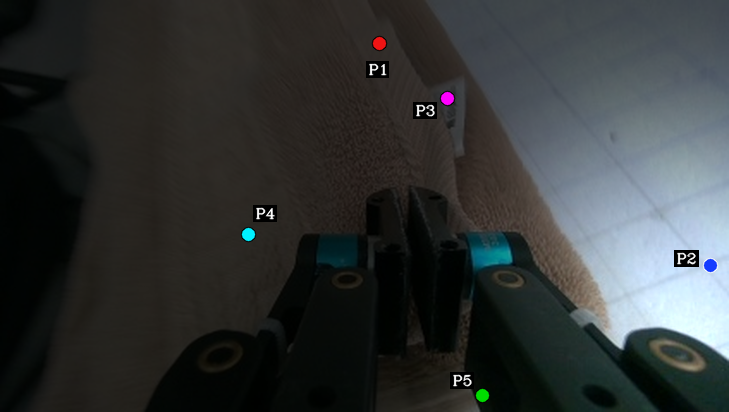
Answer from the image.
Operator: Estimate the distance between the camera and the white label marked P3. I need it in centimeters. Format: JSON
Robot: {"estimate_cm": 14.3}
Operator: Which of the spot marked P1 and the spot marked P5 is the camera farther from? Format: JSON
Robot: {"estimate": "spot marked P1"}
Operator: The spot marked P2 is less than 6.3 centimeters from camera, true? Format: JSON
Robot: {"estimate": false}
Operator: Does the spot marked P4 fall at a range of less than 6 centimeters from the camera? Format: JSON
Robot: {"estimate": false}
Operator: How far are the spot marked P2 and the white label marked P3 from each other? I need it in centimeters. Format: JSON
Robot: {"estimate_cm": 9.6}
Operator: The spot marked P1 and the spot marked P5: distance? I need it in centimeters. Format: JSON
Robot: {"estimate_cm": 13.7}
